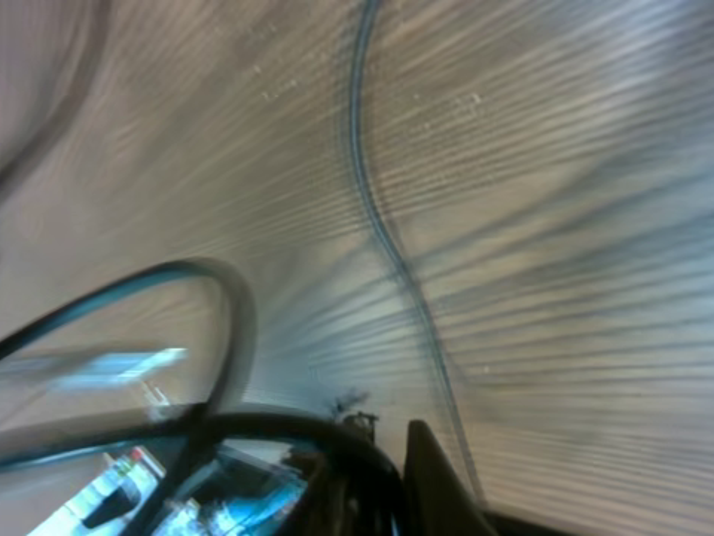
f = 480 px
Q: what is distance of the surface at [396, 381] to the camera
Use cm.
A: It's 28 centimeters away.
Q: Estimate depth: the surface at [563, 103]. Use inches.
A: Approximately 5 inches.
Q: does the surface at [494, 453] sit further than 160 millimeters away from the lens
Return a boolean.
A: True
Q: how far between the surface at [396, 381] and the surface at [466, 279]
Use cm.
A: I'd say 11 centimeters.
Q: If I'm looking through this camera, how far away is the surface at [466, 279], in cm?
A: Roughly 19 centimeters.
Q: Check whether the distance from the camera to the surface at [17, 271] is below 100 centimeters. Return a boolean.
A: True
